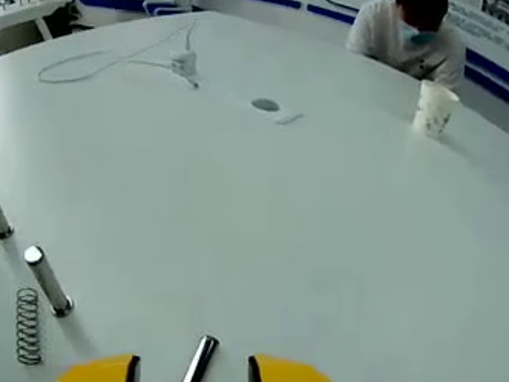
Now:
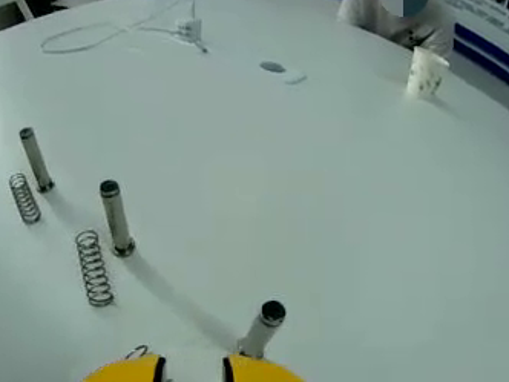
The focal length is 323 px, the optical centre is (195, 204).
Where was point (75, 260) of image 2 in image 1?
[15, 314]
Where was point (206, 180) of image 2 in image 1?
[160, 238]
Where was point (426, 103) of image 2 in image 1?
[434, 141]
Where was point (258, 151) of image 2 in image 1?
[225, 205]
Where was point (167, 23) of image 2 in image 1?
[162, 55]
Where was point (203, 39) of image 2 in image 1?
[197, 72]
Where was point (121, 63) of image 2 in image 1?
[108, 98]
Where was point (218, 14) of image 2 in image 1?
[221, 44]
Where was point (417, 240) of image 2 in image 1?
[396, 315]
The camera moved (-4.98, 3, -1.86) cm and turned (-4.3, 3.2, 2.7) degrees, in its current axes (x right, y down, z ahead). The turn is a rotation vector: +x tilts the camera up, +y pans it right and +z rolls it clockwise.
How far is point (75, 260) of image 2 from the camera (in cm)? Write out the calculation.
In image 1: (15, 314)
Lens distortion: too large to triangulate
Depth by eye ≈ 21.0 cm
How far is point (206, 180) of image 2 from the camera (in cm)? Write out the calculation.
In image 1: (160, 238)
Lens distortion: small
With the camera's turn undone = (160, 238) rotated by (4.3, -3.2, -2.7) degrees = (143, 216)
Shift in x = 143 - 206 = -63 px
Pixels from centre = 143 - 195 = -52 px
Depth = (focal length × move right - pixels from centre × move ahead) / shift = (323 × (-4.98) - (-52) × (-1.86)) / (-63) = (-1608.54 - 96.72) / (-63) = -1705.26 / (-63) = 27.1 cm
